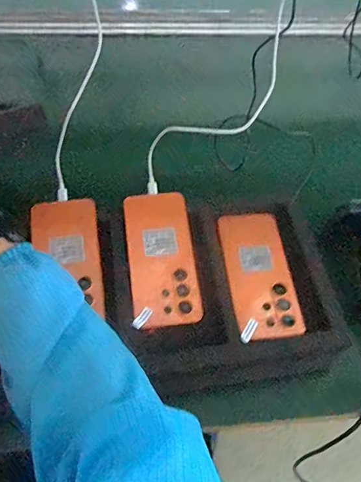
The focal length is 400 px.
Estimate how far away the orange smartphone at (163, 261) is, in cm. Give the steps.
Edge pixels: (156, 193), (169, 326)
Actual size across the view ~ 16.0 cm
Size in pixels = sqrt((169 - 156)**2 + (326 - 193)**2) = 134 px
Distance = focal length * actual size / size in pixels = 400 * 16.0 / 134 = 47.8 cm
